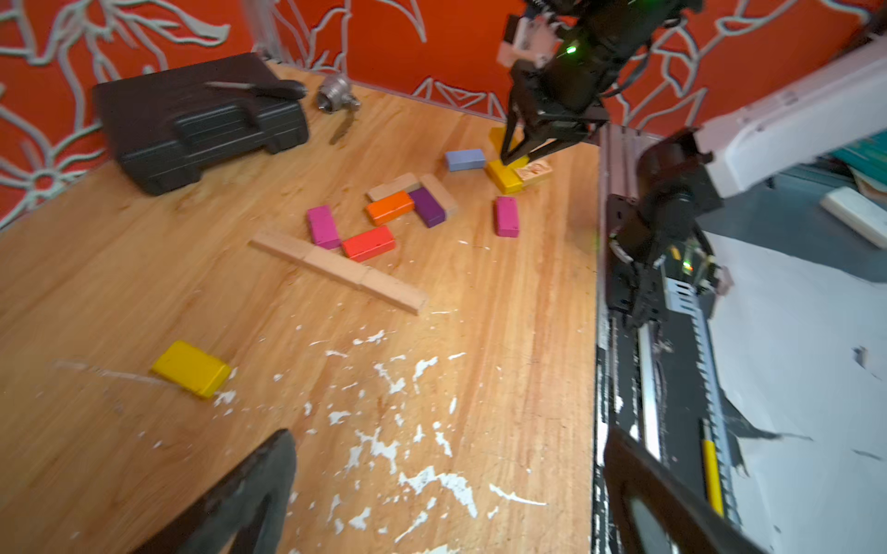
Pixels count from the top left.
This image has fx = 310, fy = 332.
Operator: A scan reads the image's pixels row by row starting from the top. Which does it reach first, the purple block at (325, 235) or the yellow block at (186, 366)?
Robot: the purple block
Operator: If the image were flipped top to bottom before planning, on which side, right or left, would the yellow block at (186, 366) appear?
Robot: left
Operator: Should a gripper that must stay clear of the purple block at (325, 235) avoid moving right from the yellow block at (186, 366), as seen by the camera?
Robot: yes
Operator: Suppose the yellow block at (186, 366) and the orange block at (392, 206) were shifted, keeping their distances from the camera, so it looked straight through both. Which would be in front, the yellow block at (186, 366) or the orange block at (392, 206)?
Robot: the yellow block
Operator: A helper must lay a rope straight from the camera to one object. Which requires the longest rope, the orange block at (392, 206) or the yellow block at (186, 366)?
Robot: the orange block
